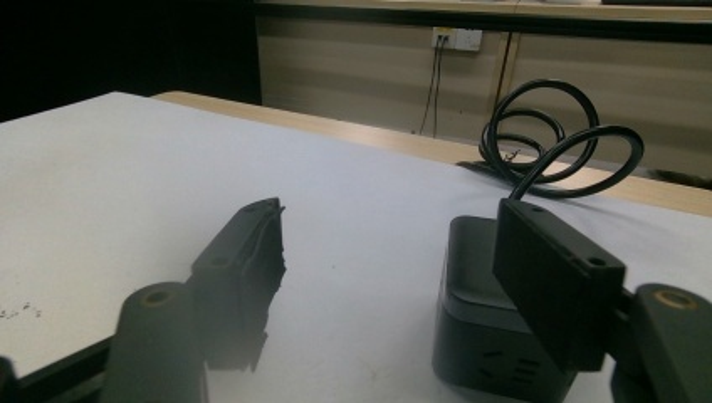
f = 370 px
Question: Please give distance of the point at (435, 46) from the point at (561, 380). Measure in cm.
Answer: Straight line: 137.8 centimeters.

Question: Please give distance of the point at (188, 113) from the point at (403, 96). Measure in cm.
Answer: Straight line: 113.2 centimeters.

Question: Please give distance of the point at (605, 163) from the point at (578, 324). Measure in cm.
Answer: Straight line: 151.1 centimeters.

Question: Which is nearer to us in this shot, the point at (392, 301) or the point at (188, 113)?
Answer: That's the point at (392, 301).

Question: Could you check which is nearer to the camera, the point at (578, 324) or the point at (605, 163)?
Answer: The nearer one is the point at (578, 324).

